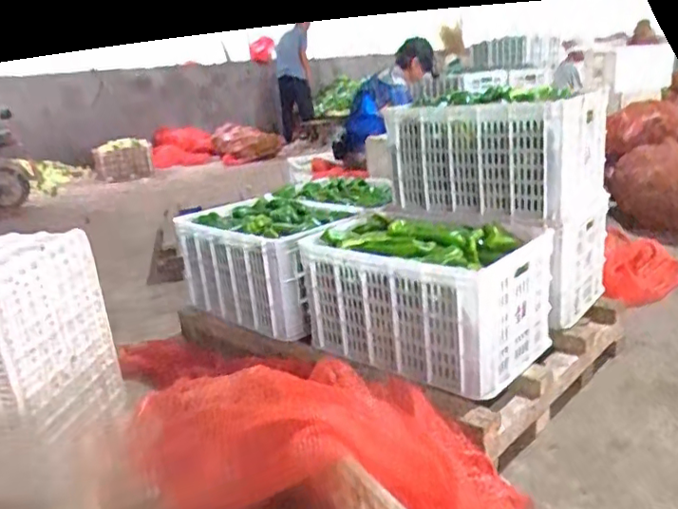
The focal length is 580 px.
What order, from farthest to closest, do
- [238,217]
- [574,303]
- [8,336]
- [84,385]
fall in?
[238,217] → [574,303] → [84,385] → [8,336]

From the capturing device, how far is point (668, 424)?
1.26 metres

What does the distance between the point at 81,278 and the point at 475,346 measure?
0.89 m

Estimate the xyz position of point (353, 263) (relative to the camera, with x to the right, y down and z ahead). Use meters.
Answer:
(0.034, 0.021, 1.336)

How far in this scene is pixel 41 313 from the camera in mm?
1198

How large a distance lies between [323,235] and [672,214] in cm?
161.7

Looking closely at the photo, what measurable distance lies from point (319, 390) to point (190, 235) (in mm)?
1008

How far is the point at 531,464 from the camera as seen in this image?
118.8 centimetres

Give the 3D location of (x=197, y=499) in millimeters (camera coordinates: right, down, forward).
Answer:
(-227, 391, 932)

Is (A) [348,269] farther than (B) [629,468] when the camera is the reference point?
Yes

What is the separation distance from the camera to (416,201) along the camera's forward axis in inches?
66.25

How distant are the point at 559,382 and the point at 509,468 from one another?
0.26 meters

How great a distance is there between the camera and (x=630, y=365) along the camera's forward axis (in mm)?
1489

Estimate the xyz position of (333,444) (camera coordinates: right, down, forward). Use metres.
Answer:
(-0.008, 0.289, 0.884)

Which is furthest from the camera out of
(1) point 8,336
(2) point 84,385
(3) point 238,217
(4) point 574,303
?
(3) point 238,217

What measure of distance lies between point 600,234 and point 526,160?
1.069 ft

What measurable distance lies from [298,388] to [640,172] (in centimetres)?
222.8

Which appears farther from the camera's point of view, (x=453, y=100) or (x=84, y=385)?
(x=453, y=100)

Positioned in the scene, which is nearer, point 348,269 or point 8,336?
point 8,336

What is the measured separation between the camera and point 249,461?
911 mm

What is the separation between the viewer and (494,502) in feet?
3.19

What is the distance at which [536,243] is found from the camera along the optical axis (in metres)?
1.29

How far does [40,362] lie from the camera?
3.744 feet
